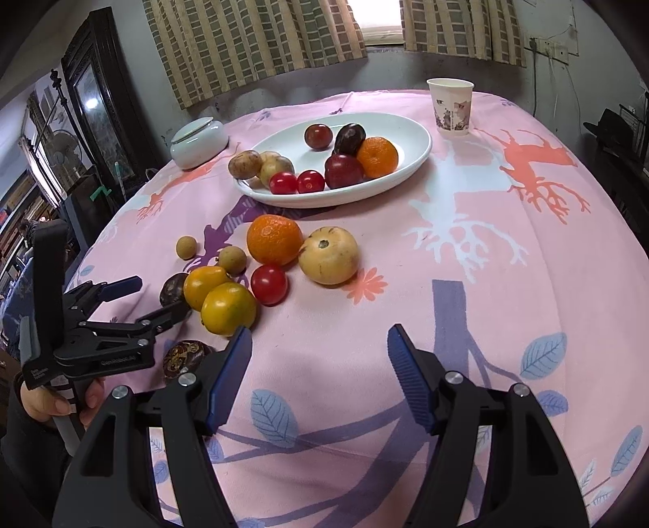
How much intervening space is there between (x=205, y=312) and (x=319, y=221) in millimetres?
135

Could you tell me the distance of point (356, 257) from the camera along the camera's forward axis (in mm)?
179

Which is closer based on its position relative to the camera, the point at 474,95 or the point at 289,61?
the point at 474,95

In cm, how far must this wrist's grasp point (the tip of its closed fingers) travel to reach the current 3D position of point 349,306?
4.8

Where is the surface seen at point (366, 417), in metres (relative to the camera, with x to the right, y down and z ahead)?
(0.026, 0.087, 0.123)

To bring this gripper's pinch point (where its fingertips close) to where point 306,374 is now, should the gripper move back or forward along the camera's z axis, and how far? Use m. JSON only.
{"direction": "forward", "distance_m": 0.019}

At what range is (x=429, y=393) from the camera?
7.0cm

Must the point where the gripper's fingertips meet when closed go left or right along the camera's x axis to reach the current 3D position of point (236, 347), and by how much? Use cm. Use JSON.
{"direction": "left", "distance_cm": 3.8}

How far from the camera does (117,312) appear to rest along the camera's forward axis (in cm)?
23.2

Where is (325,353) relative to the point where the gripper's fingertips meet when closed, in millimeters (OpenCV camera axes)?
(2, 20, 26)

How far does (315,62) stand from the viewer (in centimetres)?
71.3

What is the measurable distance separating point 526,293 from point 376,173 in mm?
179

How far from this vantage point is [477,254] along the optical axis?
0.555 ft

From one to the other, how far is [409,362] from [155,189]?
0.58 m

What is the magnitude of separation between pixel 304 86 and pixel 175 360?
43.84 inches

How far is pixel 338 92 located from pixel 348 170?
0.92 metres

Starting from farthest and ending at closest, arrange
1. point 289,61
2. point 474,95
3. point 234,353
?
point 289,61, point 474,95, point 234,353

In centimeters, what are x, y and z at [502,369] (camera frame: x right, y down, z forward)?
(11.1, 6.4, 11.4)

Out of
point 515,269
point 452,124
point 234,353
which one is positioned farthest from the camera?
point 452,124

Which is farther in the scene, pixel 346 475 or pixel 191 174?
pixel 191 174

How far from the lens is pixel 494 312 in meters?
0.14

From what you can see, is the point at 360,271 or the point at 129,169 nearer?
the point at 360,271

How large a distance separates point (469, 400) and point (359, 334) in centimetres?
10.0

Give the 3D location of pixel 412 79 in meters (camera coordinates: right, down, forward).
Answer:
(0.363, -0.742, 0.744)

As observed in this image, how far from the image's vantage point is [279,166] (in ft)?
0.87

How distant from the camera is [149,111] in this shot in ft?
3.41

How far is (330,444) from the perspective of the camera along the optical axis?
0.12m
